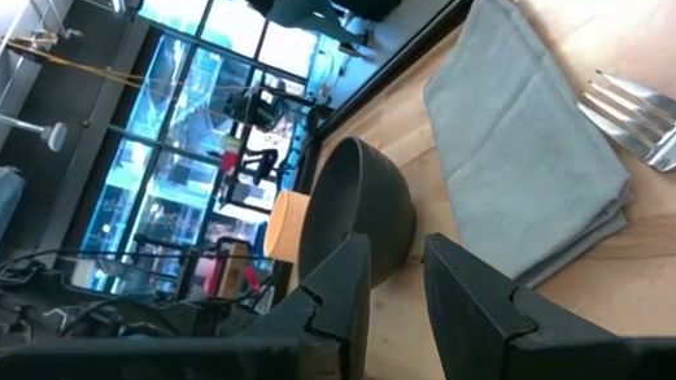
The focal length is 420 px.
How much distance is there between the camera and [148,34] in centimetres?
419.4

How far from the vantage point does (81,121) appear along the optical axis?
3.967 metres

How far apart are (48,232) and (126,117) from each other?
3.950 feet

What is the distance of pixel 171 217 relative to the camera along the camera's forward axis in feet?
13.333

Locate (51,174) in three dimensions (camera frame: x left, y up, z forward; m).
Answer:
(2.512, 0.138, 3.856)

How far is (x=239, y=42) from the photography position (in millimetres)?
4404

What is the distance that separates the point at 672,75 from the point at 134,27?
4.760m

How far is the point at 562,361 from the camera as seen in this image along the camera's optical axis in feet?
0.160

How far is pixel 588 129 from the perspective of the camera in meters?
0.203

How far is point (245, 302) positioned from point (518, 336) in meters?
0.807

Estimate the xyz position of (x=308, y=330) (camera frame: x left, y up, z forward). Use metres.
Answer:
(0.004, -0.020, 0.061)

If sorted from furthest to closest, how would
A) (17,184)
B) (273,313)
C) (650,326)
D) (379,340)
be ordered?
(17,184)
(379,340)
(650,326)
(273,313)

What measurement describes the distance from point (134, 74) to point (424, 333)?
14.671 feet

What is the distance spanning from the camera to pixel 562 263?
20.8 centimetres

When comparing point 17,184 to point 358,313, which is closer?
point 358,313

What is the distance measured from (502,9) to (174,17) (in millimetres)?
4580

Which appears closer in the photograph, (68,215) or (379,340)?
(379,340)

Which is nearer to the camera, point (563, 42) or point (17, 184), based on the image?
point (563, 42)

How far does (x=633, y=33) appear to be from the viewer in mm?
209

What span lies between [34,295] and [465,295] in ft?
2.188

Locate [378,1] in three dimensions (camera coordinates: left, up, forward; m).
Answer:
(-0.322, 1.486, 3.290)

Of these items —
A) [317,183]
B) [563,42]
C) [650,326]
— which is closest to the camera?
[650,326]

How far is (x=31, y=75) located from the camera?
3.883 m
